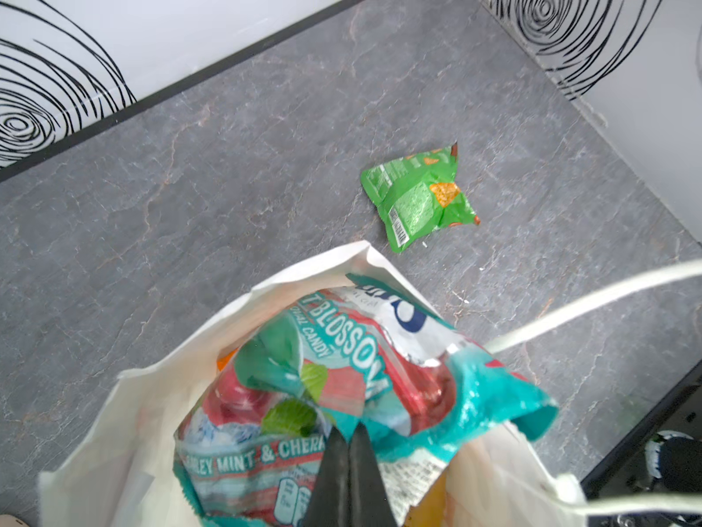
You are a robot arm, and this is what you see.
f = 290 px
[request] How far into the scene is point (643, 139), counting from the camera? Give it in millimetres. Roughly is fine.
[reply] about 472 mm
[request] Give an estimate of the distance between point (399, 249) and point (186, 295). Give it in millimetres. Roughly is fine.
[reply] about 274 mm
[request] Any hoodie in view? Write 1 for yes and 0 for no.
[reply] 0
[request] Locate a green packet and estimate the distance from the camera (millimetres).
[reply] (420, 196), 355 mm
